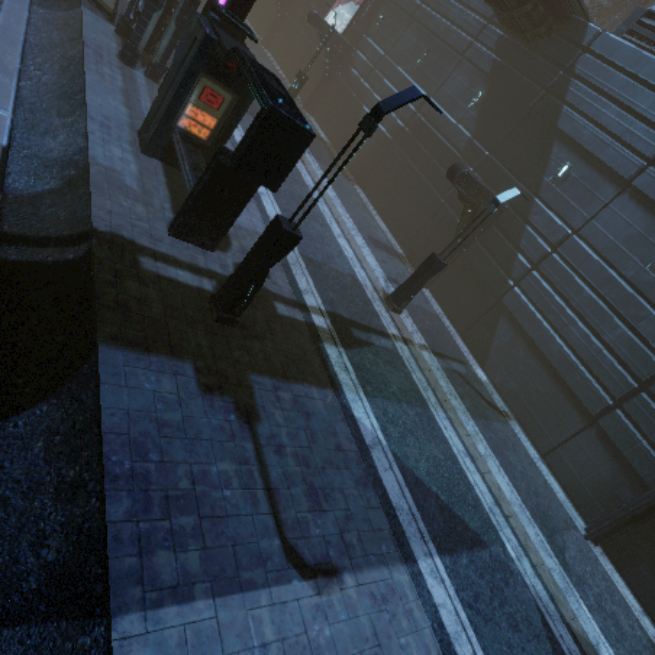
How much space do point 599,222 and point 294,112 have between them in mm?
12794

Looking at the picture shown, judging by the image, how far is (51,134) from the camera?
39.2 feet

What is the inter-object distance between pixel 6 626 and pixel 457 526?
7.99 meters

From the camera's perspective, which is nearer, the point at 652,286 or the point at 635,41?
the point at 652,286

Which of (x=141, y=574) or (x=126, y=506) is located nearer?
(x=141, y=574)

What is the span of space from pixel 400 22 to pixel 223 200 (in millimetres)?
24380

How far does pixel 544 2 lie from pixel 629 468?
18.4 metres

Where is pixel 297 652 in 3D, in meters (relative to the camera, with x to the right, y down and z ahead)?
(-0.36, 4.16, 5.83)

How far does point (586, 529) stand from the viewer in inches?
552

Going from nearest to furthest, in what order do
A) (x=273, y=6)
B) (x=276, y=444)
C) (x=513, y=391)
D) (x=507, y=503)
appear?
(x=276, y=444) < (x=507, y=503) < (x=513, y=391) < (x=273, y=6)

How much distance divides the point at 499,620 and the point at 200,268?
9485mm

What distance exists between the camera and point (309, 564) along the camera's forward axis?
6.87 meters

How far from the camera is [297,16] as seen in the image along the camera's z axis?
123 ft

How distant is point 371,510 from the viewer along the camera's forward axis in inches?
336

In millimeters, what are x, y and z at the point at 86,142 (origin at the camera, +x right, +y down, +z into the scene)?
(-5618, -4320, 11435)

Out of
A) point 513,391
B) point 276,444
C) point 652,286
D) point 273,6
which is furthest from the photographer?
point 273,6

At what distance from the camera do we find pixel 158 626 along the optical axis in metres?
5.12

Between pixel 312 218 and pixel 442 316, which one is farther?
pixel 442 316

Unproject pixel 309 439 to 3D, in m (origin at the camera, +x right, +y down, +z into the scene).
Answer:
(-0.32, 2.16, 8.84)

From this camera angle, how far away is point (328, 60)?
3050 cm

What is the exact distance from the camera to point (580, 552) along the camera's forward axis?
12.8 meters

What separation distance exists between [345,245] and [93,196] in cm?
993

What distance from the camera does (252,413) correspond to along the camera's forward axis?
837 centimetres
